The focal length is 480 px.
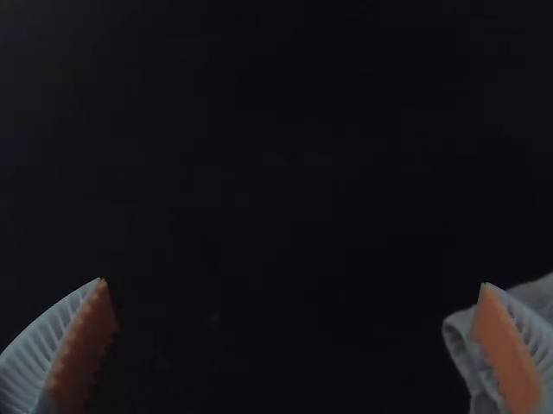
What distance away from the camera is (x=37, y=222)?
256 mm

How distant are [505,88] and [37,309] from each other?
0.311 m

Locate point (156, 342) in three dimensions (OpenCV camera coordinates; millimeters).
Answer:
(-75, 68, 237)

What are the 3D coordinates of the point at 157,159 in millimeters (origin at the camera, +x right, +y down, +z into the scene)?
(-85, -34, 276)

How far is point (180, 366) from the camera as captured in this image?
23.2 centimetres

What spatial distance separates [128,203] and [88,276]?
52 millimetres

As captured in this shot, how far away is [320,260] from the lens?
0.253 m

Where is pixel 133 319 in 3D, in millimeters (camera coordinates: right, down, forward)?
(-90, 57, 241)

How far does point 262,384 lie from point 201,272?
0.070m

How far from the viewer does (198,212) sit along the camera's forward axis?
0.870 ft

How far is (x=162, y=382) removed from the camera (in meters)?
0.227

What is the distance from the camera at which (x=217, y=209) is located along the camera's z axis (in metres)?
0.265

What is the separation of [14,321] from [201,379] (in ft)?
0.396

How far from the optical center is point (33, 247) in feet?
0.818

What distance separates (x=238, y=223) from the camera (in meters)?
0.262

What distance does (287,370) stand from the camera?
0.235 m

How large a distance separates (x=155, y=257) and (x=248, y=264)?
54 millimetres

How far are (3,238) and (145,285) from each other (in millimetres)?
108
